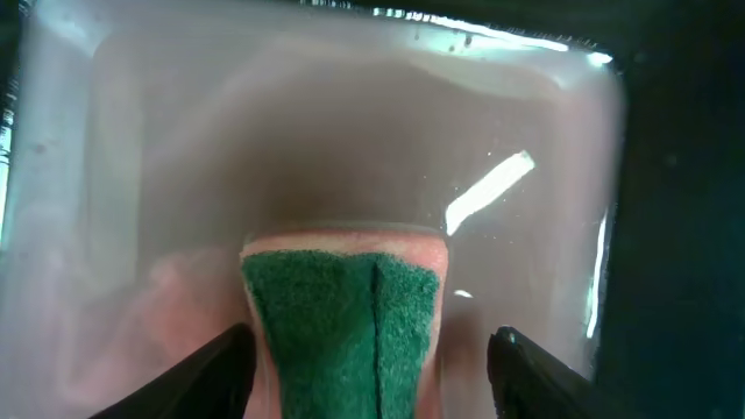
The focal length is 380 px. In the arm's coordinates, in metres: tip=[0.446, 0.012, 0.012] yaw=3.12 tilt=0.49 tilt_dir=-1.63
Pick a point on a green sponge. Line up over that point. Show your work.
Green sponge: at (338, 314)
Spot straight below the gripper: (369, 344)
Error right in the image ≈ -0.006 m
Error up in the image ≈ 0.012 m
Image right, in the arm's axes = (cos(yaw), sin(yaw)) = (cos(3.12), sin(3.12)) = (-1.000, 0.022)
Image up, in the arm's axes = (-sin(yaw), cos(yaw)) = (-0.022, -1.000)
Move = error right × image right + error up × image up = -0.006 × (-1.000, 0.022) + 0.012 × (-0.022, -1.000) = (0.006, -0.012) m
New position = tip + move = (0.446, 0.012) + (0.006, -0.012) = (0.452, 0.000) m
Distance to move = √(0.006² + (-0.012)²) = 0.013 m
Lined up before the move (within 0.02 m)? 0.013 < 0.02, so yes
